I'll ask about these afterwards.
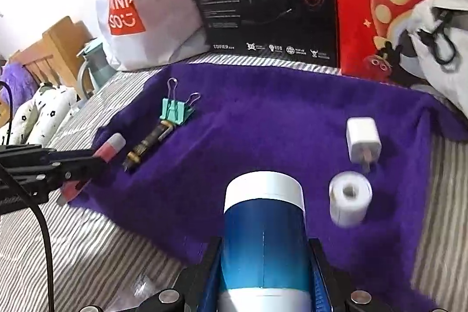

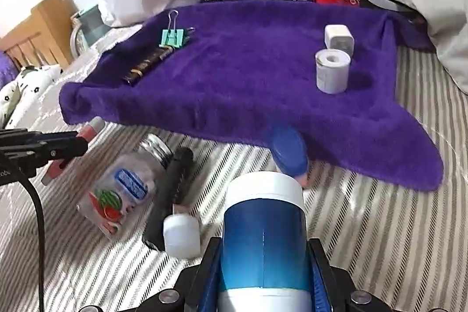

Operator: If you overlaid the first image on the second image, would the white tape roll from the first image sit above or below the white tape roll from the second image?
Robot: below
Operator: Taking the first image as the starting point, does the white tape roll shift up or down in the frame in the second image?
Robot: up
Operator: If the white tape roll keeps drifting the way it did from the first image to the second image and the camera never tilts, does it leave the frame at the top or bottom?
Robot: top
